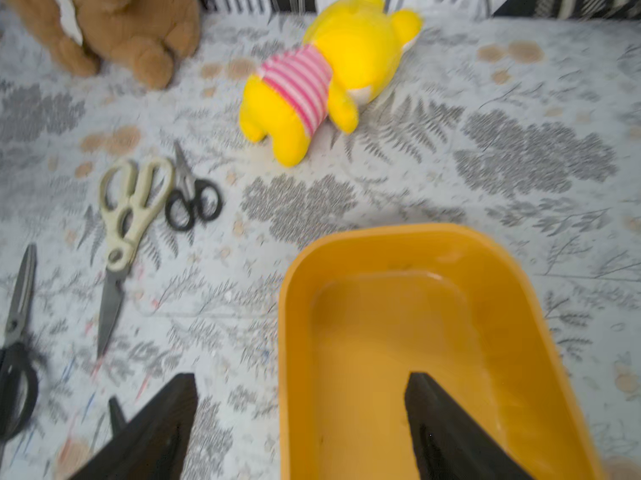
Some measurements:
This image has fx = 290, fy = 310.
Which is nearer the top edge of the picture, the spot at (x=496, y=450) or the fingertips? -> the fingertips
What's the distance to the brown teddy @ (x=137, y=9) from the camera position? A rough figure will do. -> 0.34 m
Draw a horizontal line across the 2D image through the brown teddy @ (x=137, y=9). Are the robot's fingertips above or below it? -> below
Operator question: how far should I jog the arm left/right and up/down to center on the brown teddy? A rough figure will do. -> 0.20 m left, 0.15 m up
